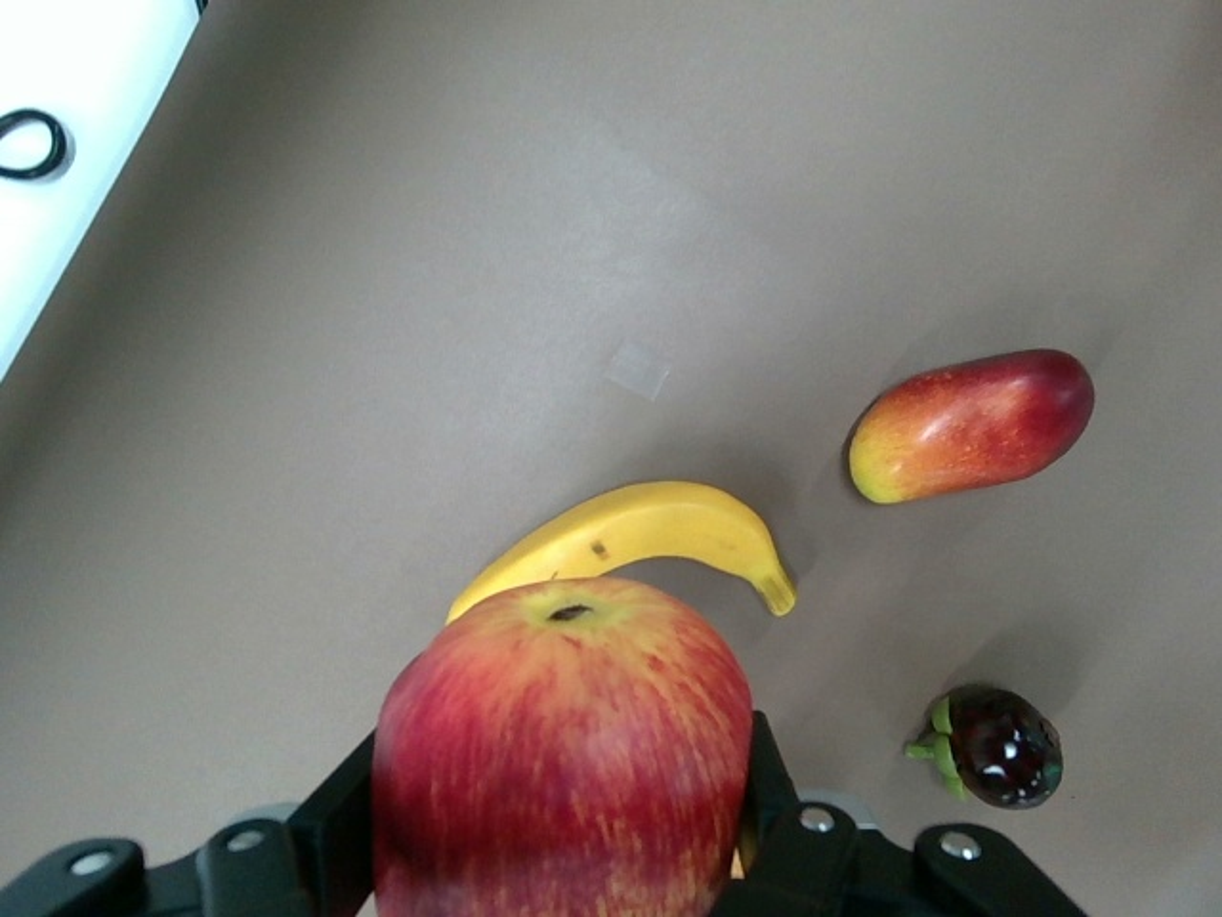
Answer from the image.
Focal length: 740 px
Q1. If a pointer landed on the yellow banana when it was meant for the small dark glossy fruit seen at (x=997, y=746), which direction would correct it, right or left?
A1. right

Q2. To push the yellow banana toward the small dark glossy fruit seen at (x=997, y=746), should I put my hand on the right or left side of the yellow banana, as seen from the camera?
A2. left

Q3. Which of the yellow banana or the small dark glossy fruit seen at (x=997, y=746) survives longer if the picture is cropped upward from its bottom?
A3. the yellow banana

